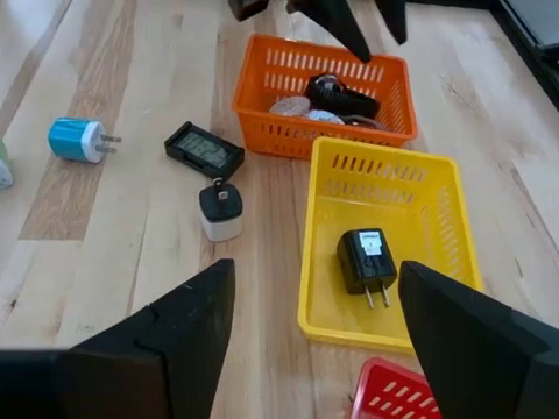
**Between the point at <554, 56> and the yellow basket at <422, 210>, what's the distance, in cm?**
Looks like 33.0 cm.

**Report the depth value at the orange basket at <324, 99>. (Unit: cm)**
Looks like 36.0 cm.

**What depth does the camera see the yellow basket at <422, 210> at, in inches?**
It's roughly 12.6 in from the lens.

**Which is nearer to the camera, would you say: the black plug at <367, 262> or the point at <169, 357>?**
The closer one is the point at <169, 357>.

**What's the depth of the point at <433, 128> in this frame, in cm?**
Approximately 40.0 cm.

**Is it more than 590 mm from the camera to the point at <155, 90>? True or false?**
false

